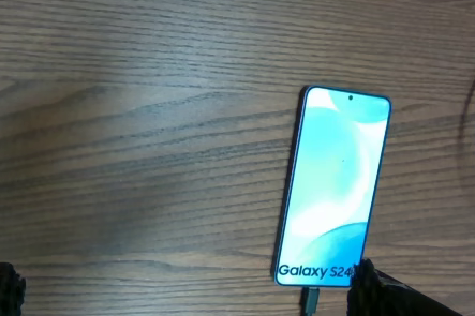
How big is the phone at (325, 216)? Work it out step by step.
Real size ≈ 15.6 cm
Edges: (313, 285), (348, 91)
Size in the image = √((348 − 313)² + (285 − 91)²) = 197 px
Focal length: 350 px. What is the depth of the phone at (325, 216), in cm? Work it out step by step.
Distance = focal length × real size ÷ size in the image = 350 × 15.6 ÷ 197 = 27.7 cm
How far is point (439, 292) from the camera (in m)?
0.319
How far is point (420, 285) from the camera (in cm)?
31.3
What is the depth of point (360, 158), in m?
0.272
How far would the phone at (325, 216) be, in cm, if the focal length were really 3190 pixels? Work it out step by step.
Distance = focal length × real size ÷ size in the image = 3190 × 15.6 ÷ 197 = 252.6 cm
